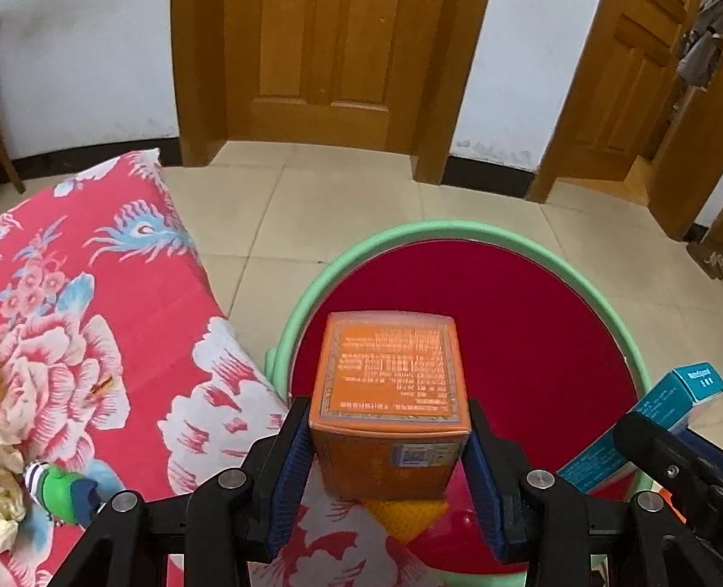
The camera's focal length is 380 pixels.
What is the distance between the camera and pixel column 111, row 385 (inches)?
5.8 inches
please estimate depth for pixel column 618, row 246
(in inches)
49.6 inches
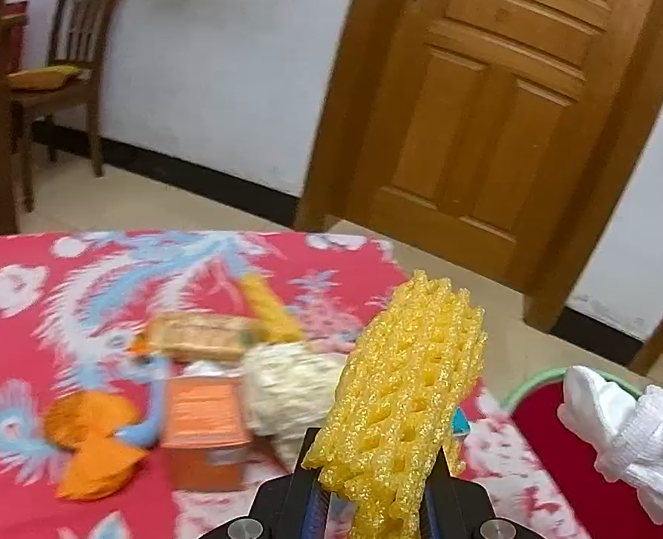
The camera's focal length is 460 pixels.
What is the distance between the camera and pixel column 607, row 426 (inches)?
6.2 inches
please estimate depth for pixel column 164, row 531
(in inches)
8.1 inches
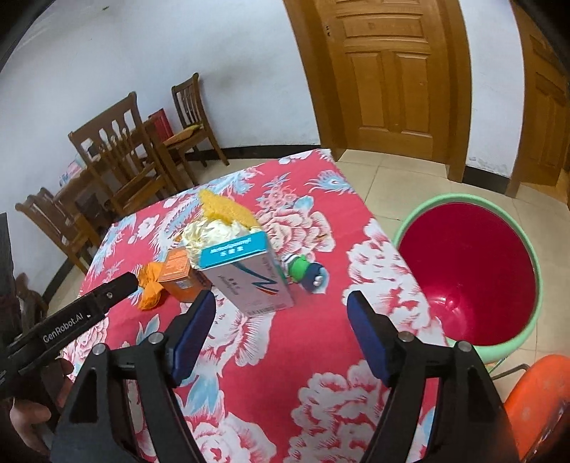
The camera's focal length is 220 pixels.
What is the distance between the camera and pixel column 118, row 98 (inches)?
79.1 inches
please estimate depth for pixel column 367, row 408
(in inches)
4.6 inches
